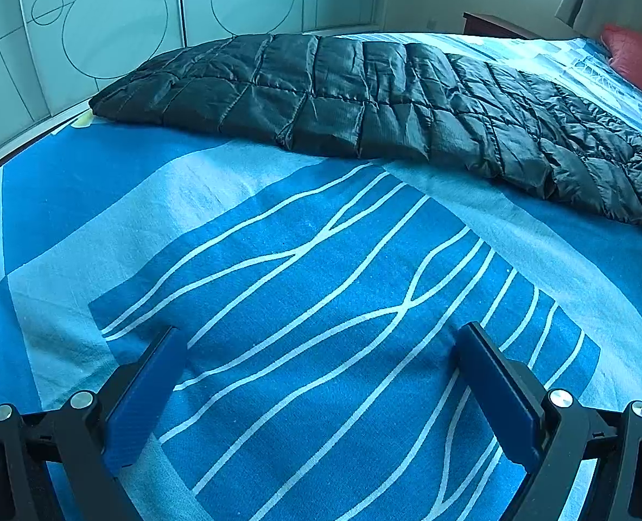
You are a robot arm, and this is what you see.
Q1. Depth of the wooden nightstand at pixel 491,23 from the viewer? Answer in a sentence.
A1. Its depth is about 42.5 in.

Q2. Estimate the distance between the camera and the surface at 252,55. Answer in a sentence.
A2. The depth is 7.8 in.

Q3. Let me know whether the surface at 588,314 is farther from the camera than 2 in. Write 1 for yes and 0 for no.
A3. 1

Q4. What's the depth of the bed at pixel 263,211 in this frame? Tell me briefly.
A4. Approximately 5.2 in.

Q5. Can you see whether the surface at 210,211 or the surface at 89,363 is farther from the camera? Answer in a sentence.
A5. It would be the surface at 210,211.

